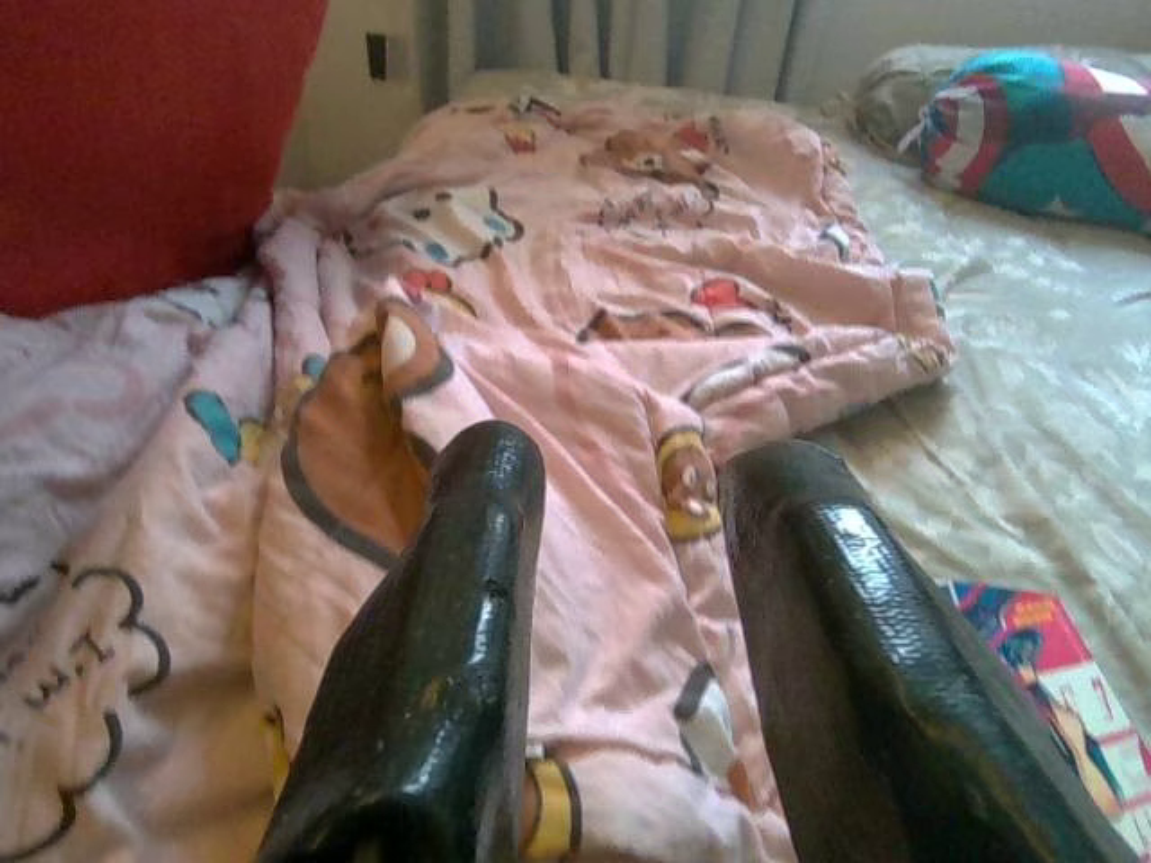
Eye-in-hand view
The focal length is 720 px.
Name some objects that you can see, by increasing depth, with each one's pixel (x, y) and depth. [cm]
colorful book: [1033, 633]; 42.4 cm
red cushion: [141, 141]; 48.3 cm
pink cartoon blanket: [651, 301]; 65.8 cm
blue red pillow: [1033, 132]; 92.7 cm
grey pillow: [889, 97]; 109.6 cm
grey curtain: [736, 47]; 125.9 cm

